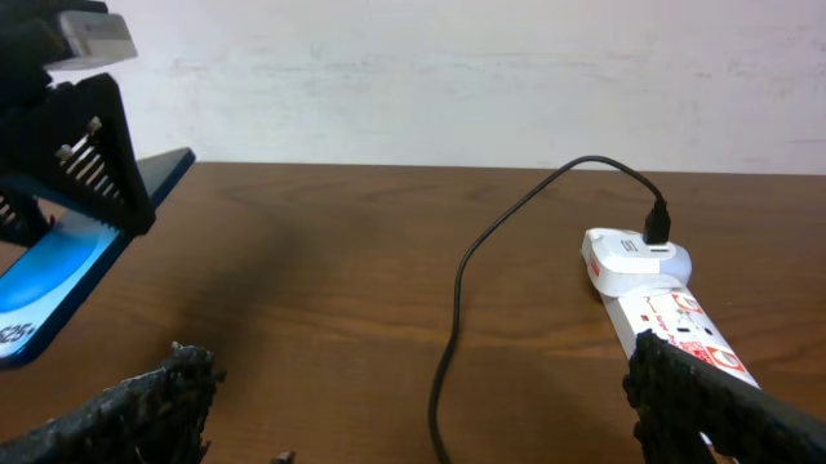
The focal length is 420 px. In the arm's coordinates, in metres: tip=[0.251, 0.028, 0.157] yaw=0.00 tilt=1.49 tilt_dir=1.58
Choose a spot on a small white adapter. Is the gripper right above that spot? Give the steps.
Small white adapter: pixel (638, 271)
Going straight down, the gripper lands: below the picture
Error right in the picture ~ 0.168 m
Error up in the picture ~ 0.197 m
Picture right, in the arm's axes = (cos(yaw), sin(yaw)) = (cos(0.00), sin(0.00)) = (1.000, 0.000)
Picture up, in the arm's axes = (-sin(yaw), cos(yaw)) = (0.000, 1.000)
Move = error right * picture right + error up * picture up = 0.168 * (1.000, 0.000) + 0.197 * (0.000, 1.000) = (0.168, 0.197) m
Target = tip + move = (0.251, 0.028) + (0.168, 0.197) = (0.419, 0.225) m
Length of the move = sqrt(0.168**2 + 0.197**2) = 0.259 m
Lined up (within 0.02 m)? 0.259 >= 0.02, so no
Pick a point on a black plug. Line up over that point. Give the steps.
Black plug: pixel (658, 221)
Going straight down, the gripper lands: below the picture
Error right in the picture ~ 0.190 m
Error up in the picture ~ 0.223 m
Picture right, in the arm's axes = (cos(yaw), sin(yaw)) = (cos(0.00), sin(0.00)) = (1.000, 0.000)
Picture up, in the arm's axes = (-sin(yaw), cos(yaw)) = (0.000, 1.000)
Move = error right * picture right + error up * picture up = 0.190 * (1.000, 0.000) + 0.223 * (0.000, 1.000) = (0.190, 0.223) m
Target = tip + move = (0.251, 0.028) + (0.190, 0.223) = (0.441, 0.251) m
Length of the move = sqrt(0.190**2 + 0.223**2) = 0.293 m
Lined up before moving (within 0.02 m)? 0.293 >= 0.02, so no
